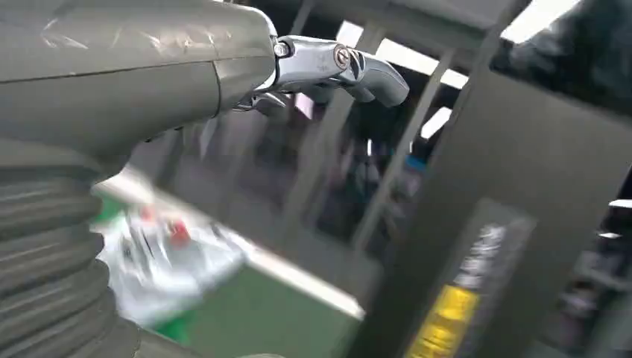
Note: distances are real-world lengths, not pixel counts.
**Question:** The spot at pixel [522, 236] and the spot at pixel [583, 186]: distance?
**Answer:** 6.0 centimeters.

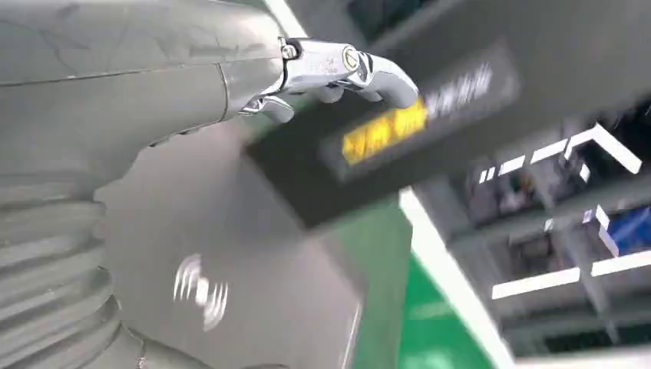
**Question:** The spot at pixel [352, 102] and the spot at pixel [162, 335]: distance?
**Answer:** 25.7 centimeters.

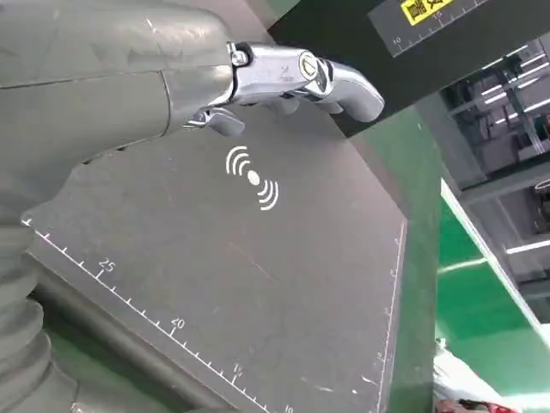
**Question:** The spot at pixel [70, 365] and the spot at pixel [122, 372]: distance?
**Answer:** 2.4 centimeters.

